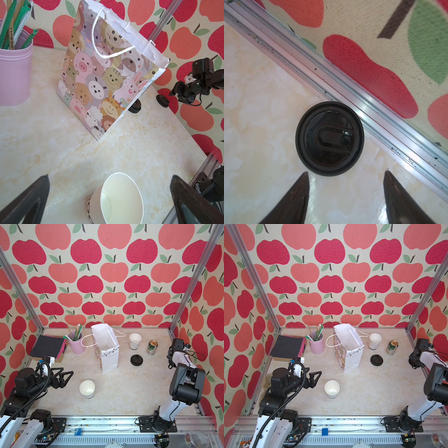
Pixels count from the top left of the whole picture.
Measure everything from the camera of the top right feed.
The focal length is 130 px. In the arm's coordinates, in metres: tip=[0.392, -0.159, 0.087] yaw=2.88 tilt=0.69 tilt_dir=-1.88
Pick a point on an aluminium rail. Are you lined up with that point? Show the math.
Aluminium rail: at (378, 108)
Going straight down, the gripper lands at: (343, 162)
Gap right in the picture ≈ 0.064 m
Gap up in the picture ≈ 0.074 m
Picture right, in the arm's axes = (cos(yaw), sin(yaw)) = (cos(2.88), sin(2.88)) = (-0.966, 0.259)
Picture up, in the arm's axes = (-sin(yaw), cos(yaw)) = (-0.259, -0.966)
Move = gap right · picture right + gap up · picture up = 0.064 · (-0.966, 0.259) + 0.074 · (-0.259, -0.966) = (-0.081, -0.055) m
Target = tip + move = (0.392, -0.159) + (-0.081, -0.055) = (0.311, -0.214) m
Distance to move = √((-0.081)² + (-0.055)²) = 0.098 m
Lined up (within 0.02 m)? 0.098 ≥ 0.02, so no
